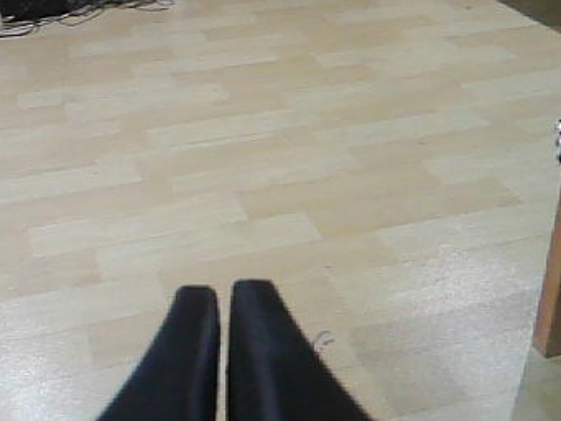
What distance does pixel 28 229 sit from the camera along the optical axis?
179.1cm

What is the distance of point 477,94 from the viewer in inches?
94.63

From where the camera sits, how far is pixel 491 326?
5.023ft

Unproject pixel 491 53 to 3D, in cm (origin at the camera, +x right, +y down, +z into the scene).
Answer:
(68.8, -51.5, 267.7)

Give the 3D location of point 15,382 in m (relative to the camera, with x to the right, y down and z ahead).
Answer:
(-0.453, 0.294, 1.399)

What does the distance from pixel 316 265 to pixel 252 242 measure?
156mm

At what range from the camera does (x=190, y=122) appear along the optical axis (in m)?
2.255

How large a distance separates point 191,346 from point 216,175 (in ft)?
6.256

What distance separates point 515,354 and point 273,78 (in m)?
1.314

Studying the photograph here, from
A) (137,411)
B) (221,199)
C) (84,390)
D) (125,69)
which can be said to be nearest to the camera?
(137,411)

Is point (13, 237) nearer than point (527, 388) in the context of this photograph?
No

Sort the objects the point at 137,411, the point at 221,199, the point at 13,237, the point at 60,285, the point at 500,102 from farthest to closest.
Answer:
the point at 500,102
the point at 221,199
the point at 13,237
the point at 60,285
the point at 137,411

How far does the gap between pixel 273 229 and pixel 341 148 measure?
0.418 meters

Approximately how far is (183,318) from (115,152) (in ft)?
6.704

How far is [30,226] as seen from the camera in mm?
1804

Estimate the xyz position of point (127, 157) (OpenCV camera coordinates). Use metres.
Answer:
(-0.395, -0.137, 2.081)

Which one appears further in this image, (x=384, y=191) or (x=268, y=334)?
(x=384, y=191)

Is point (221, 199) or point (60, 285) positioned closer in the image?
point (60, 285)

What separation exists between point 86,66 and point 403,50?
3.472 ft

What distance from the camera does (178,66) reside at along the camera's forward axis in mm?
2609

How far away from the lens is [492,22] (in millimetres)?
2950

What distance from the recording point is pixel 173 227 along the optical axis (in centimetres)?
179.9

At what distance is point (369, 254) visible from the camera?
67.51 inches
